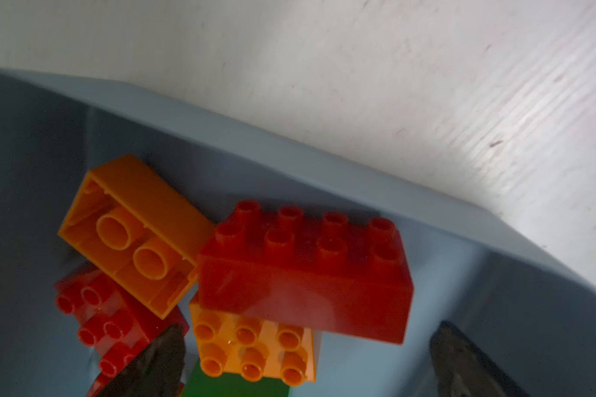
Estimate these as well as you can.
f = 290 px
<question>Told to pick the object farther left in the photo, which should the robot choose: the small red brick seen at (102, 317) or the studded orange brick seen at (255, 348)?
A) the small red brick
B) the studded orange brick</question>
<answer>A) the small red brick</answer>
<question>If one sentence says the small red brick seen at (102, 317) is not left of centre and another says the small red brick seen at (102, 317) is not right of centre, which sentence is correct, the second or the first?
A) the first
B) the second</question>
<answer>B) the second</answer>
<question>Using column numbers that increase to the right, is the column of the studded orange brick seen at (255, 348) the smaller number compared with the upturned orange brick seen at (134, 231)?
A) no
B) yes</question>
<answer>A) no</answer>
<question>If the photo is trimmed a little at a time from the bottom, which of the studded orange brick seen at (255, 348) or the upturned orange brick seen at (134, 231) gets cut off first?
A) the studded orange brick
B) the upturned orange brick</question>
<answer>A) the studded orange brick</answer>
<question>If x increases rightward in the image, is the image x of the upturned orange brick seen at (134, 231) minus the image x of the long red brick seen at (305, 276) positive or negative?
A) positive
B) negative</question>
<answer>B) negative</answer>
